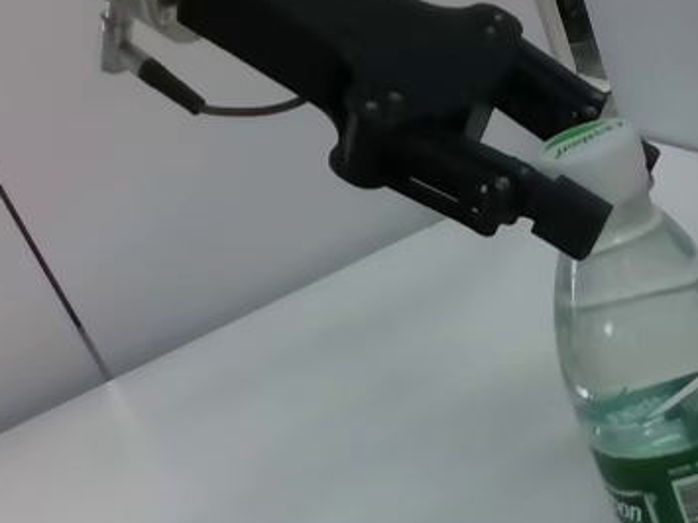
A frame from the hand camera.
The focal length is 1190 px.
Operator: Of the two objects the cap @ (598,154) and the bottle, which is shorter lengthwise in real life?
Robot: the cap
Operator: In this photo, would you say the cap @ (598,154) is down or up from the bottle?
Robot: up
